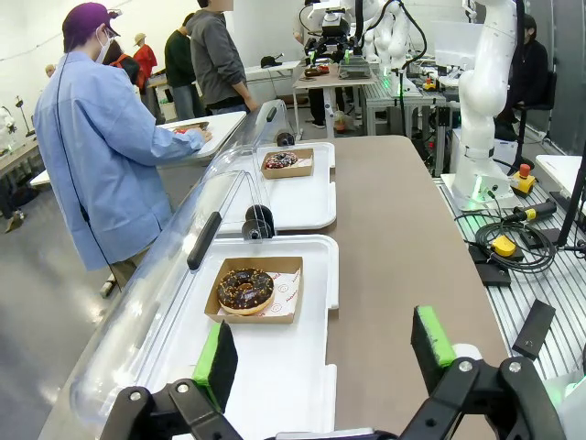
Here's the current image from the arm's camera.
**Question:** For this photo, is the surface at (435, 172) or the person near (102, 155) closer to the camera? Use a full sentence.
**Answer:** Between the surface at (435, 172) and the person near (102, 155), the one closer to the camera is the person near (102, 155).

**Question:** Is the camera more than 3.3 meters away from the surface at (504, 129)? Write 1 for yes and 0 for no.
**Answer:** 0

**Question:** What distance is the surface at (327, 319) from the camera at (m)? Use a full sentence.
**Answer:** The surface at (327, 319) has a depth from the camera of 0.46 meters.

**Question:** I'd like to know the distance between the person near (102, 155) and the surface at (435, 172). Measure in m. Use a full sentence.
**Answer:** In the real scene, the person near (102, 155) and the surface at (435, 172) are separated by 2.44 meters, point to point.

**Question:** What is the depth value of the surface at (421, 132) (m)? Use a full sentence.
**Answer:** From the lens, the surface at (421, 132) is about 2.89 meters away.

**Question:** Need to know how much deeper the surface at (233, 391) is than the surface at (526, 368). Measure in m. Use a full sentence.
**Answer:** Relative to the camera, the surface at (233, 391) is deeper than the surface at (526, 368) by 0.32 meters.

